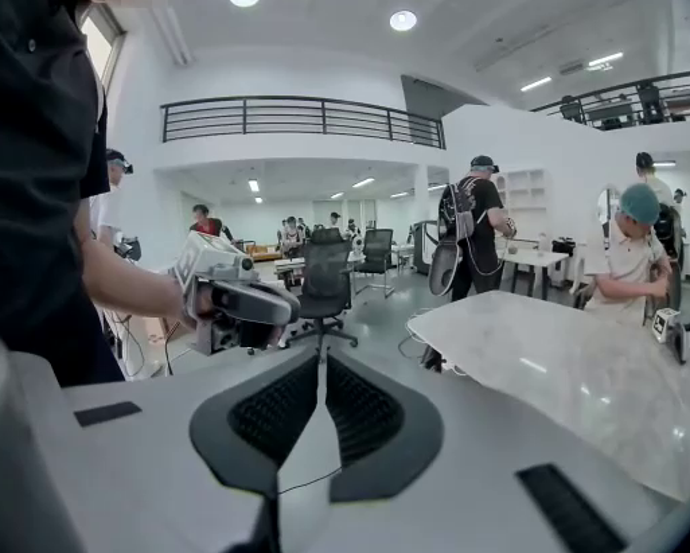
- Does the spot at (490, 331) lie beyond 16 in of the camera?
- Yes
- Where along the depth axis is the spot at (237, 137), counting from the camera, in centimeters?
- About 254.6 cm.
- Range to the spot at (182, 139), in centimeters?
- That's 223.6 cm.
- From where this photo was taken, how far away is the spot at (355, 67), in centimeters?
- The camera is 288.9 cm from the spot at (355, 67).
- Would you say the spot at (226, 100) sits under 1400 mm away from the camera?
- No
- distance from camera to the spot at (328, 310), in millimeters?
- It's about 1631 mm away.
